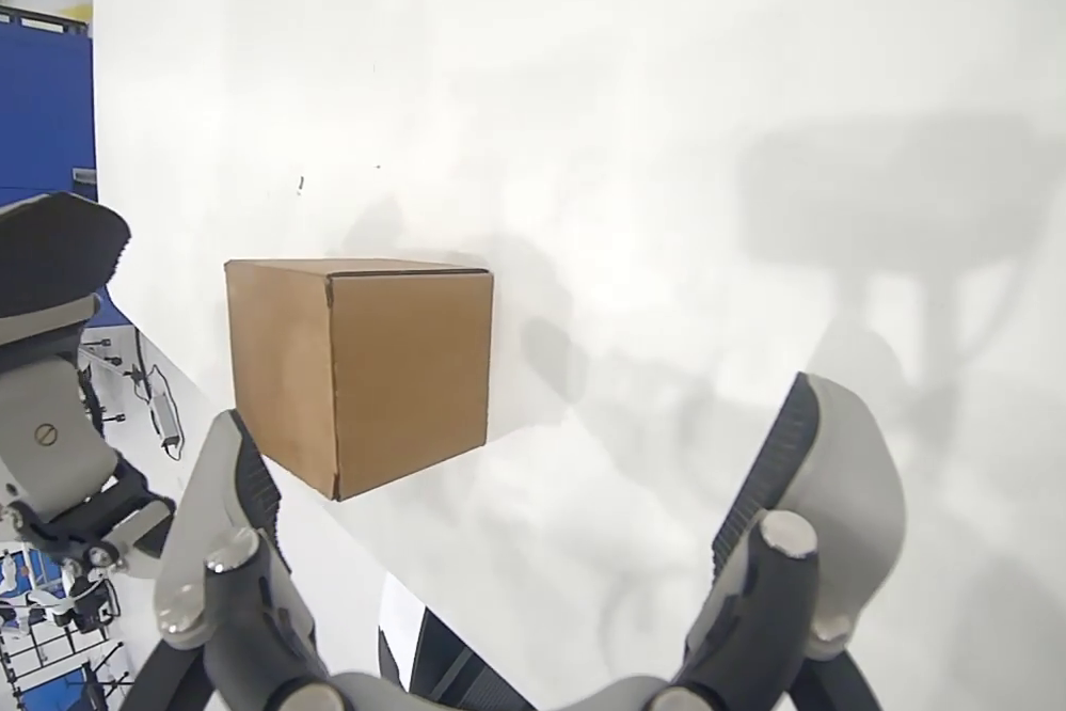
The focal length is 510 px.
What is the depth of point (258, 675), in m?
0.061
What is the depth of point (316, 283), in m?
0.166
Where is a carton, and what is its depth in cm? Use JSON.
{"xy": [360, 372], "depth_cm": 17.8}
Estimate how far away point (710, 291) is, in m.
0.167
